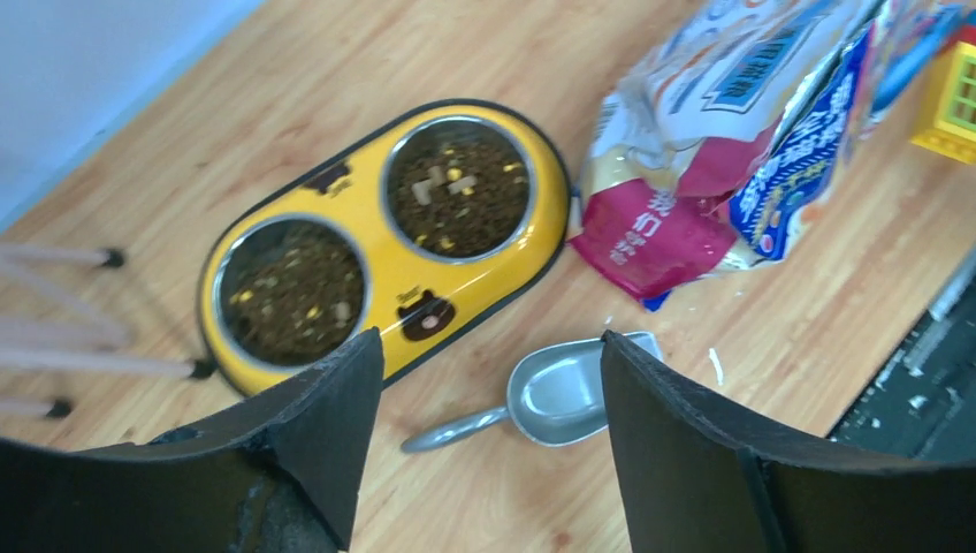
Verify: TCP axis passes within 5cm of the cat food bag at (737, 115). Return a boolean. false
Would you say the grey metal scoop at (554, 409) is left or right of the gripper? right
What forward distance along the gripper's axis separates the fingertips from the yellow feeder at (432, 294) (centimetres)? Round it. 18
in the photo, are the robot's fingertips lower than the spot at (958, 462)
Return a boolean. false
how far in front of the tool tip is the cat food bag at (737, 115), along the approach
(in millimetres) 127
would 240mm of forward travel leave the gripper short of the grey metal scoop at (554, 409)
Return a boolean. false
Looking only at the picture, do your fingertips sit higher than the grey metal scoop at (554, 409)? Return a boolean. true
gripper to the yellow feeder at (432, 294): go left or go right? left
